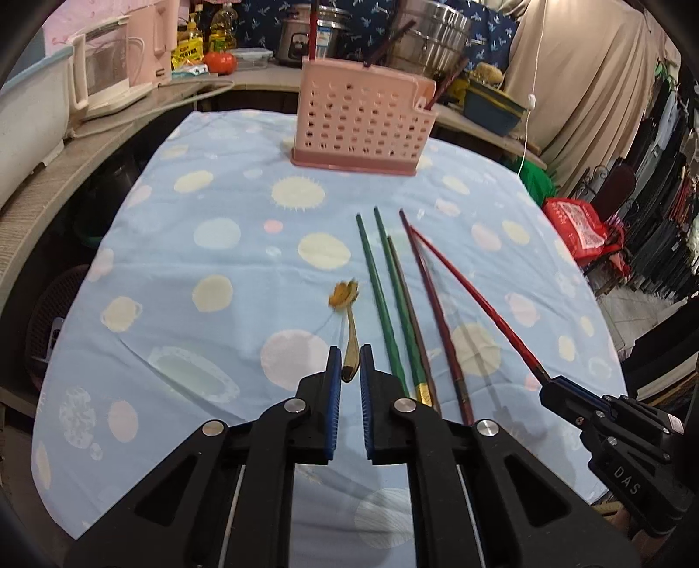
* **measured depth of the surface at (142, 310):** 6.7 in.
* **depth to the surface at (533, 287):** 11.1 in.
* **the surface at (472, 208) vs the surface at (541, 158) farther:** The surface at (541, 158).
* **the surface at (216, 129) z distance from camera:** 14.8 in.
* **the surface at (216, 312) observed depth:** 7.3 in.
* **distance from camera to the surface at (329, 402):** 3.3 in.
